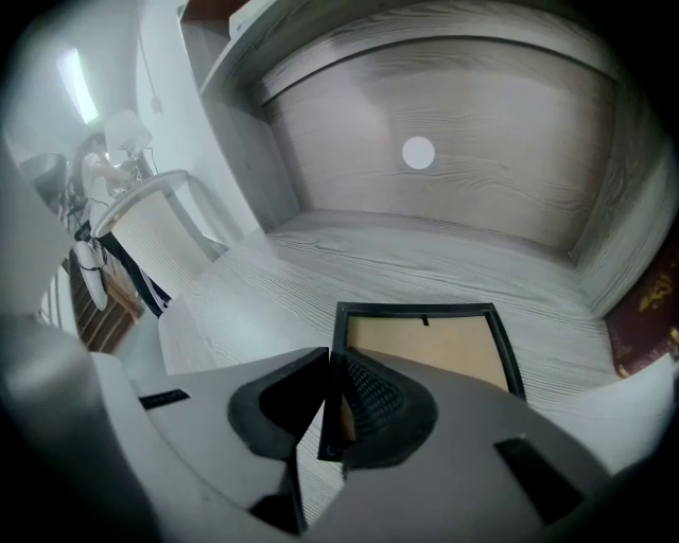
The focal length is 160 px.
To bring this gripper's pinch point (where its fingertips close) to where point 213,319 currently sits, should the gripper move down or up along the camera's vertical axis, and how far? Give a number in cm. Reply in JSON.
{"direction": "down", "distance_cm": 2.6}

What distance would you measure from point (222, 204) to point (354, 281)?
97.0 centimetres

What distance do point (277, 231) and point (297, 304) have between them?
0.762ft

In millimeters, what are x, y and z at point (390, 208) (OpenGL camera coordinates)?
(102, 119, -295)

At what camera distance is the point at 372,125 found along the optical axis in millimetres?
204

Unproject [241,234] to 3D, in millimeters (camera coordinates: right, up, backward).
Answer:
(-611, 214, -903)

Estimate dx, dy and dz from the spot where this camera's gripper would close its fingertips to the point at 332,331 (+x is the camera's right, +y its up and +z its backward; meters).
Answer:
(0.000, -0.011, -0.052)

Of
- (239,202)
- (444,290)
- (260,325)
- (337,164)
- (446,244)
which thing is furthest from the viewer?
(239,202)

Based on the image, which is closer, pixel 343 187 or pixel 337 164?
pixel 337 164

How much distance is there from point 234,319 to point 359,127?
358mm

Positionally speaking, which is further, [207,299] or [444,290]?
[207,299]

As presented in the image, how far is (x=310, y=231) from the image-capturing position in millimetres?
320

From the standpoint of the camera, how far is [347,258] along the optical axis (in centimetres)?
23.5

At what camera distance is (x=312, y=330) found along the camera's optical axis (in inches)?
6.49

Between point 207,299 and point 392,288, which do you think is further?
point 207,299

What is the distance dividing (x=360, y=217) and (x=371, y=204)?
3.8 centimetres

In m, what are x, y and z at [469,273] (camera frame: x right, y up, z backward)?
(0.159, -0.005, -0.165)

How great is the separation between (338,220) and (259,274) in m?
0.189

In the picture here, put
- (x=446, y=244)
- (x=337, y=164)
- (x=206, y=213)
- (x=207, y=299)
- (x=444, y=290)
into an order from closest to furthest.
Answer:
(x=444, y=290) < (x=446, y=244) < (x=207, y=299) < (x=337, y=164) < (x=206, y=213)

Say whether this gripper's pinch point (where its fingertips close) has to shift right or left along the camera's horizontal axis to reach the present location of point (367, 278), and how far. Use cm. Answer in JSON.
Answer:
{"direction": "right", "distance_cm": 4.3}

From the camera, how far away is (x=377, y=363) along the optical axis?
84 millimetres

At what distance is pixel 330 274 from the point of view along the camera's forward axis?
21.8cm

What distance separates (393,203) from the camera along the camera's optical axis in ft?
0.934

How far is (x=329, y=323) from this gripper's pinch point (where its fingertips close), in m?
0.059

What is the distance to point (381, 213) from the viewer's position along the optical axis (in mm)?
310

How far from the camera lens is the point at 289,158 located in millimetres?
330

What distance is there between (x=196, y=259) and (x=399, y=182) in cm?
95.3
